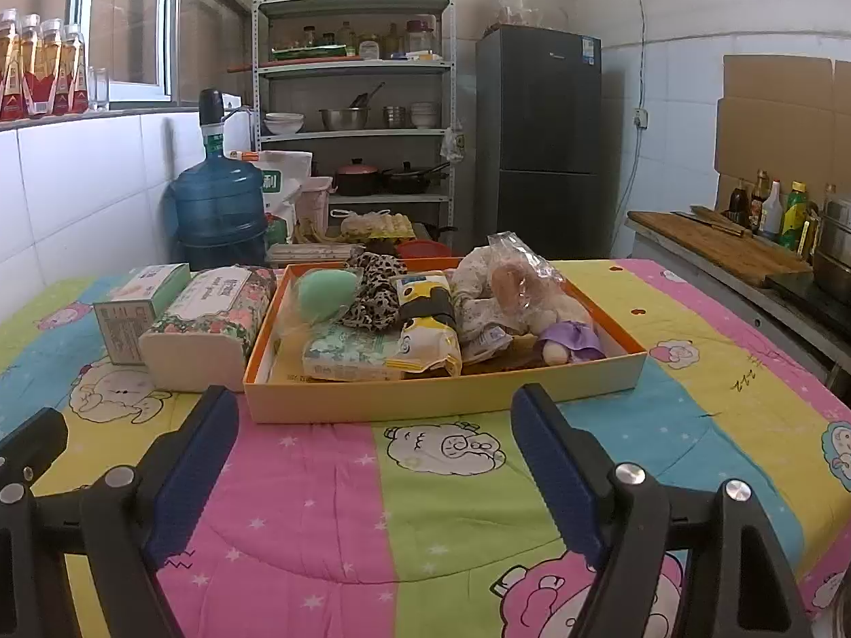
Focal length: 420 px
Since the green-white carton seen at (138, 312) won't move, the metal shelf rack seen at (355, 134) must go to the left in the image to meet it.
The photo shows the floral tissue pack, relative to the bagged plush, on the left.
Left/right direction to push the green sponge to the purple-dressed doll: right.
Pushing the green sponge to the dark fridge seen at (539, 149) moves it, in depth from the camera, farther
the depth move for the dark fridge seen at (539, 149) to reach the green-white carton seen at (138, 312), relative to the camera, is closer
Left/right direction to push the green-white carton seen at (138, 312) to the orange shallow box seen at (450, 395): right.
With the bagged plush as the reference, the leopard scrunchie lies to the left in the picture.
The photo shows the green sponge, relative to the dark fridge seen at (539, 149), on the left.
